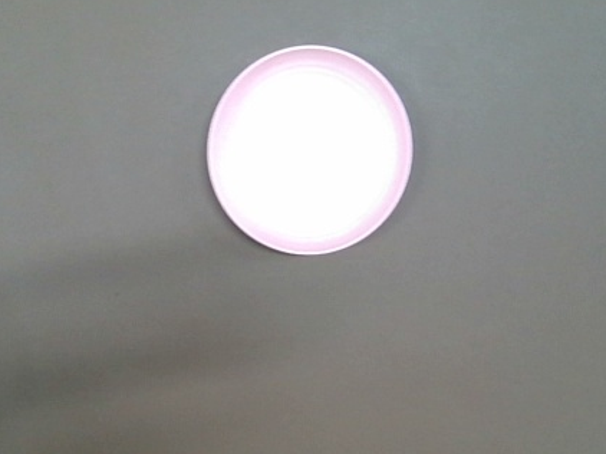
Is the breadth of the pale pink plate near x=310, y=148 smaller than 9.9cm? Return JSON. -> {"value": false}
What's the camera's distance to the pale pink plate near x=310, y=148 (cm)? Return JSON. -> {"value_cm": 55.2}
